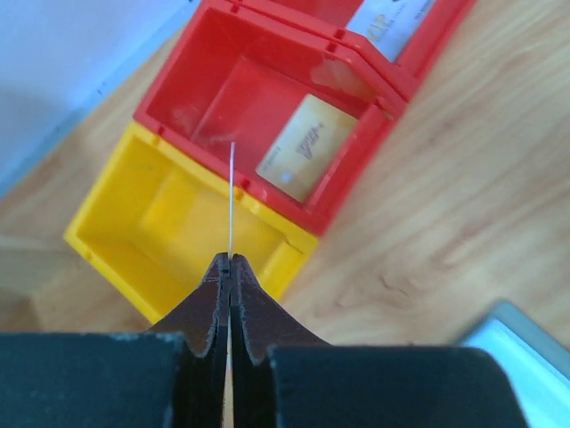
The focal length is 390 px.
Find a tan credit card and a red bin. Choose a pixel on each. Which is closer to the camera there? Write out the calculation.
Tan credit card: pixel (298, 156), depth ≈ 34.1 cm
Red bin: pixel (247, 67), depth ≈ 37.6 cm
Comparison: 34.1 < 37.6
Answer: tan credit card
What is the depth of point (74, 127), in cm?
46.1
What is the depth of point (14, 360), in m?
0.03
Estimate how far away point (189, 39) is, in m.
0.32
